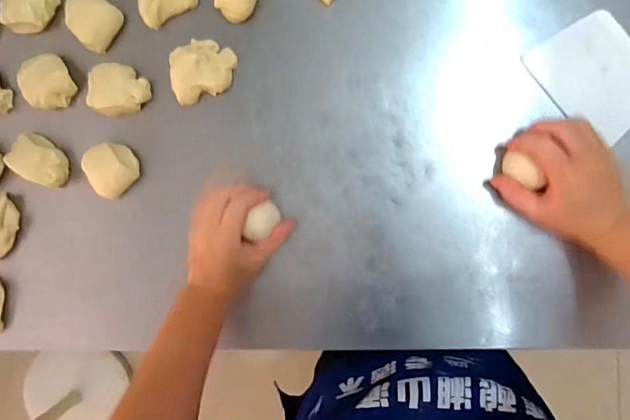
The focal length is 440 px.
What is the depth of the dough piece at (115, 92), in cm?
51.8
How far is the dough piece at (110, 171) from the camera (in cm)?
51.8
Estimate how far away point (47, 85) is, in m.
0.510
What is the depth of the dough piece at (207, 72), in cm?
50.5
